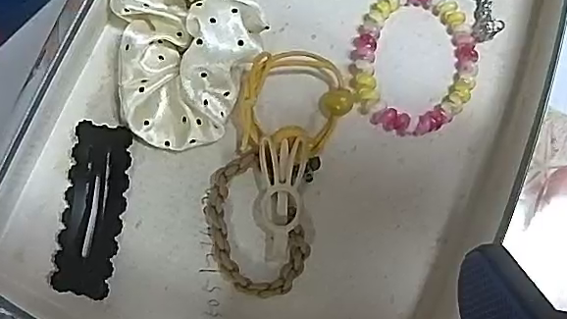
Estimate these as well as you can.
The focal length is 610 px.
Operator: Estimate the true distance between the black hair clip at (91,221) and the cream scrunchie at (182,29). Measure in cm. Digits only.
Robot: 10
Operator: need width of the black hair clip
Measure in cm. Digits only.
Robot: 3
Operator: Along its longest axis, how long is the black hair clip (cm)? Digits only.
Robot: 8
